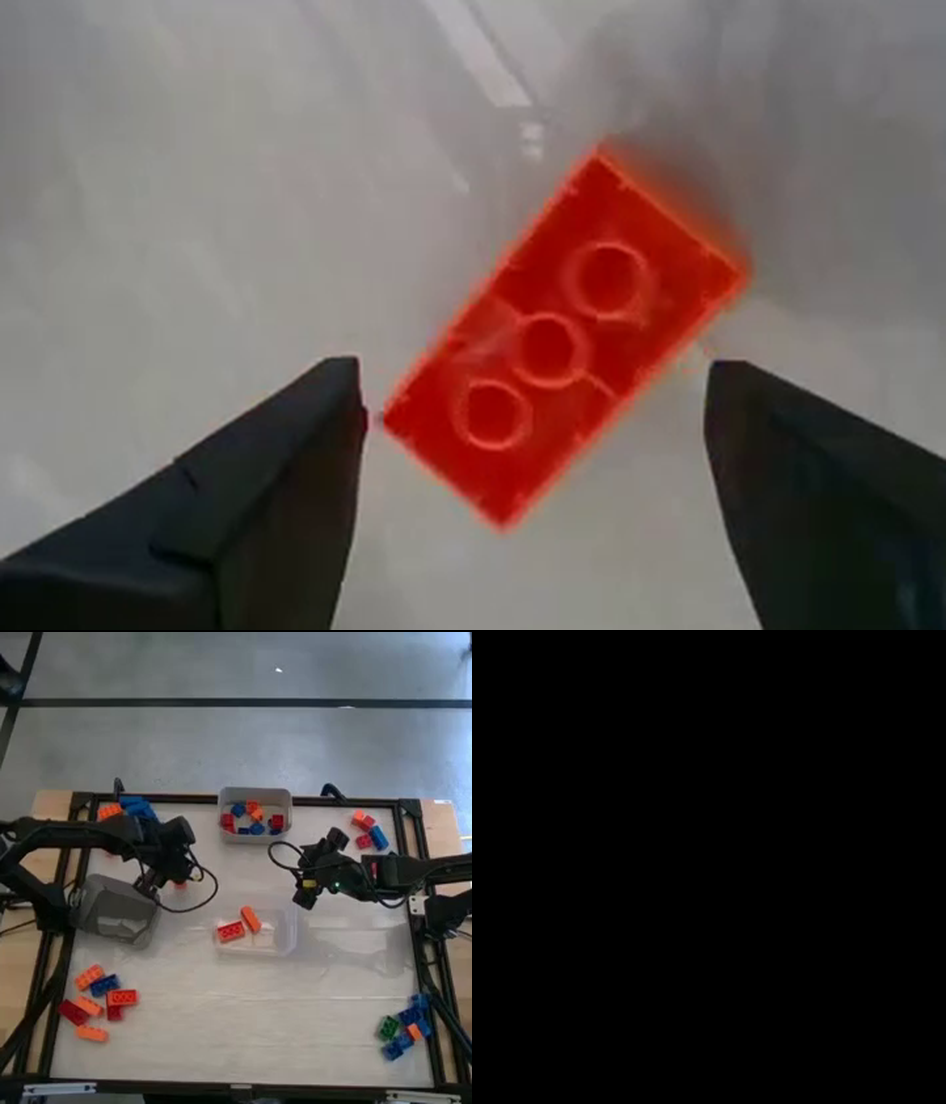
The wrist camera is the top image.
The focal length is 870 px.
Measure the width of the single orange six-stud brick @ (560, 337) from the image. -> My estimate is 0.029 metres.
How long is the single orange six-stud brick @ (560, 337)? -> That's around 0.060 metres.
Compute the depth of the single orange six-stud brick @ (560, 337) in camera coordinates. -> It's 0.140 metres away.
